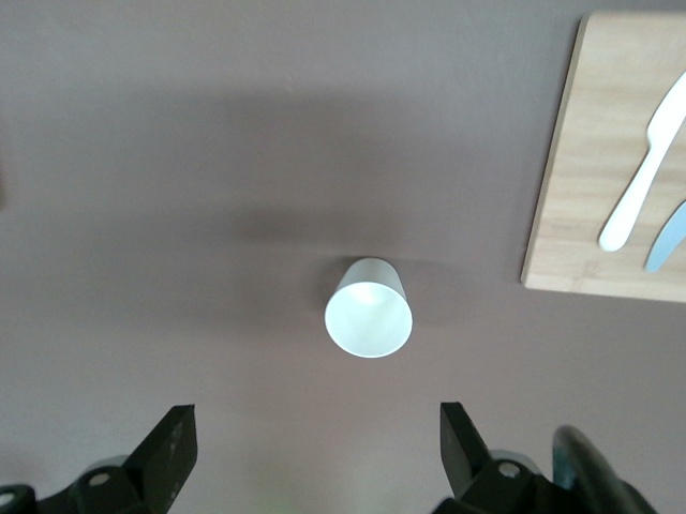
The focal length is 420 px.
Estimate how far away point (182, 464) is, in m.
0.14
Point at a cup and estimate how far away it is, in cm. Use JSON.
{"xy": [377, 336], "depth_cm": 39.0}
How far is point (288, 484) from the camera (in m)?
0.56
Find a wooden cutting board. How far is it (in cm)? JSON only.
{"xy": [629, 54], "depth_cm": 32.3}
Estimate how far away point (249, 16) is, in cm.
35.0
